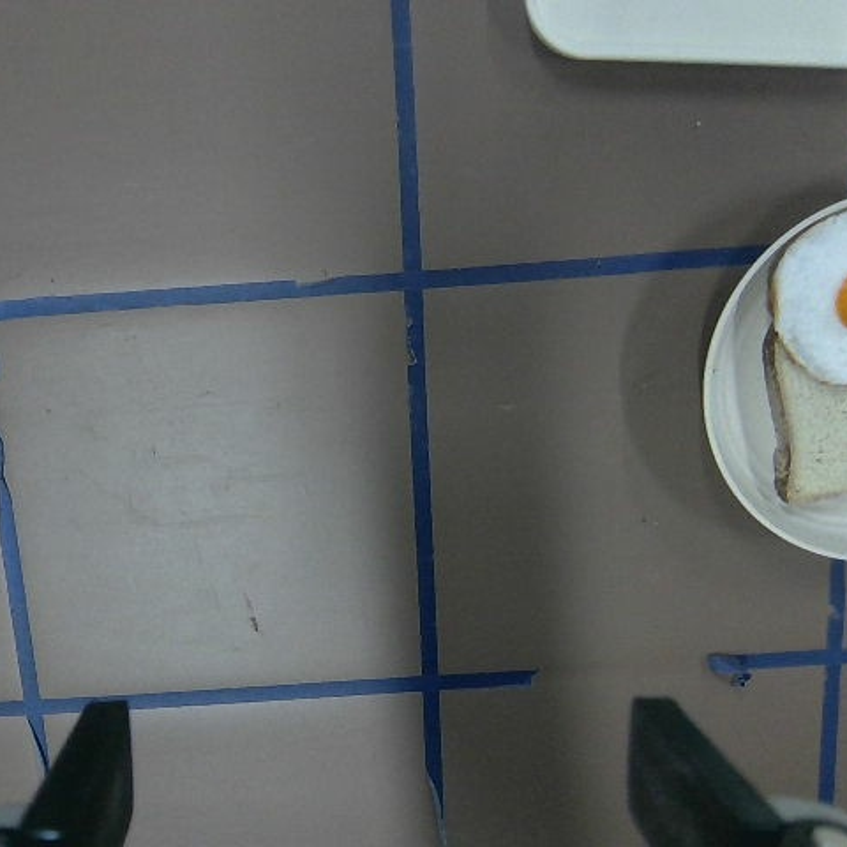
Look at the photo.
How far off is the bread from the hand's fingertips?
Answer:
15.3 inches
